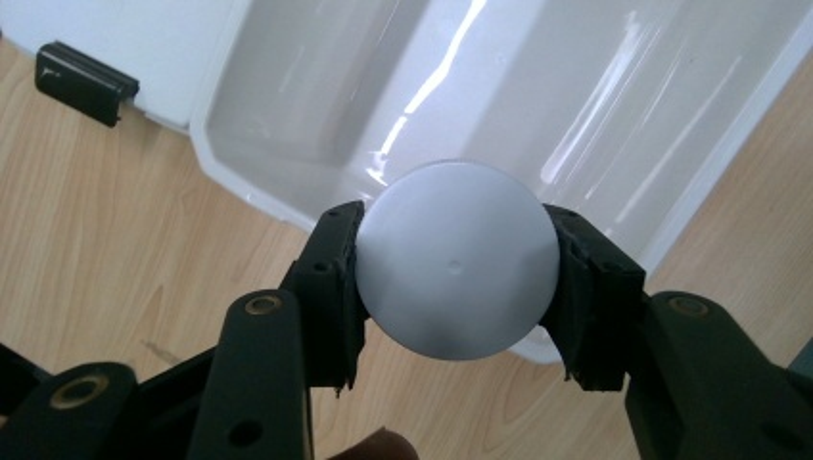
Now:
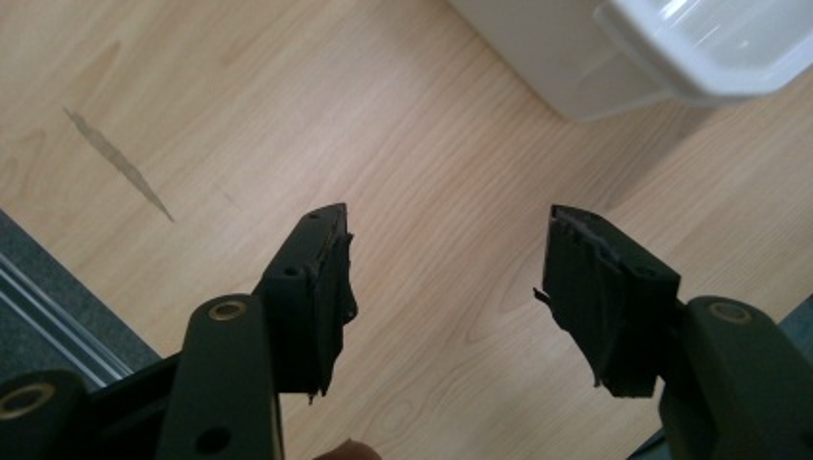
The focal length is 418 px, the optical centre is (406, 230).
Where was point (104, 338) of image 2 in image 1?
hidden
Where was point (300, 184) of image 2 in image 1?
hidden
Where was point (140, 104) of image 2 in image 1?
[188, 325]
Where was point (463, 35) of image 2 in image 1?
hidden
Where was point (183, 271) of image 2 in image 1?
hidden
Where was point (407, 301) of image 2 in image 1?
[426, 428]
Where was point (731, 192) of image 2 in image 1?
[687, 278]
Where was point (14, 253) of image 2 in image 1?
hidden
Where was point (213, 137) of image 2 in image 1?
hidden
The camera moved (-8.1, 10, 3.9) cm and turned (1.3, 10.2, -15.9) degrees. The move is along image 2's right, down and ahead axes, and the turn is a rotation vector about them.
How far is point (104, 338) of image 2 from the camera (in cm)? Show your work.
Match in image 1: hidden, so can't triangulate
Estimated depth ~ 95.5 cm
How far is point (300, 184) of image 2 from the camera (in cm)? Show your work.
Match in image 1: hidden, so can't triangulate
Estimated depth ~ 25.1 cm
